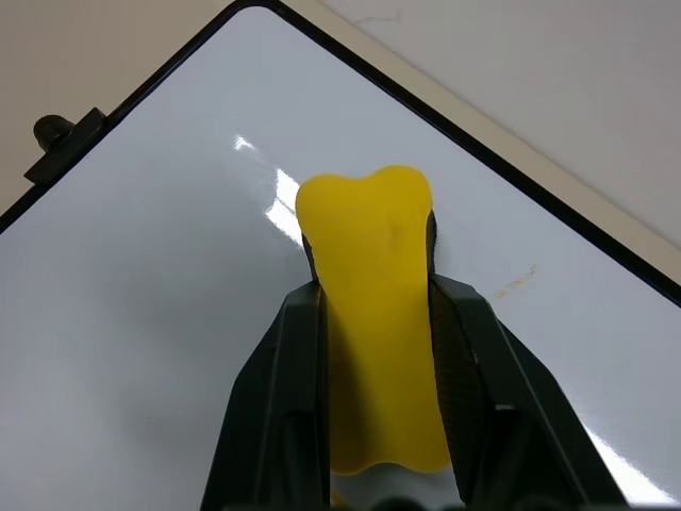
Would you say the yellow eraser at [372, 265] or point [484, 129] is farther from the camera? point [484, 129]
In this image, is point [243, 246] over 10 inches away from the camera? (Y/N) N
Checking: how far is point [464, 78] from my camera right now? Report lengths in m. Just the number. 0.141
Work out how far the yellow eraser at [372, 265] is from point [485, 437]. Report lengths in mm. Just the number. 42
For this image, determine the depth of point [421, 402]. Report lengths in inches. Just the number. 3.6
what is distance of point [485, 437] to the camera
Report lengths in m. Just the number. 0.064
